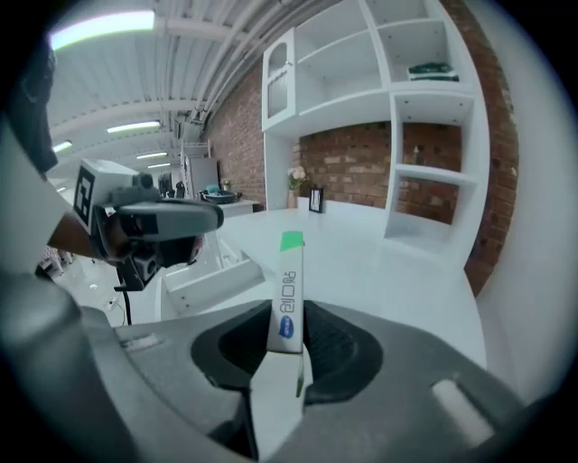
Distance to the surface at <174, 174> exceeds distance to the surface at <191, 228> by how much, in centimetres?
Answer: 469.4cm
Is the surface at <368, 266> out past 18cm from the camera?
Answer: Yes
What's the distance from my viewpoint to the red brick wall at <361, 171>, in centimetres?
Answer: 70.0cm
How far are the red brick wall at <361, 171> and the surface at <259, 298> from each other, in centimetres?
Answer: 81.0cm
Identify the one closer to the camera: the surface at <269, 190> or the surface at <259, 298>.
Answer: The surface at <259, 298>
